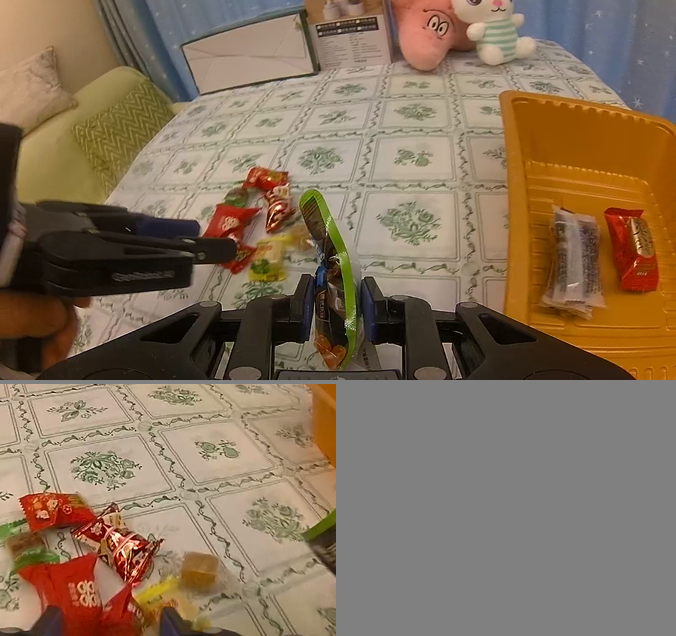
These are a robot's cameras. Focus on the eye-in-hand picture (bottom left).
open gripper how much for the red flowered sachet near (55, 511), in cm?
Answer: 2.3 cm
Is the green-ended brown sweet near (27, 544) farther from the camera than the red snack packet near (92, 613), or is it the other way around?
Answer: the green-ended brown sweet
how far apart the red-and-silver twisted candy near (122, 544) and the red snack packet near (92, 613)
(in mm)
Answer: 54 mm
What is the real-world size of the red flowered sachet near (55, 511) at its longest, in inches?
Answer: 1.7 in
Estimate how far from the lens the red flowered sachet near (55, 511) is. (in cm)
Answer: 23.6 cm
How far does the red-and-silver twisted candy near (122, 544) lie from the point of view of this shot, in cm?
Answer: 22.4 cm
